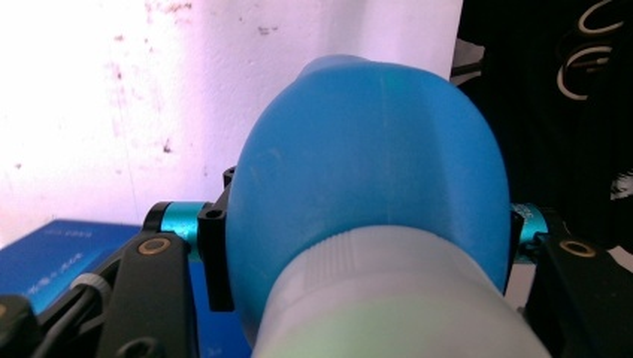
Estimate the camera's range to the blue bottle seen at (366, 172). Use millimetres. ~77 millimetres
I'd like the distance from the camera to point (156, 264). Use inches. ~3.0 inches
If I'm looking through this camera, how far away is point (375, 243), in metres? ~0.068 metres
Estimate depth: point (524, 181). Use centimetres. ~36.8 centimetres
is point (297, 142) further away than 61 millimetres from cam yes
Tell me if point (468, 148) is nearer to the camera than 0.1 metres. yes
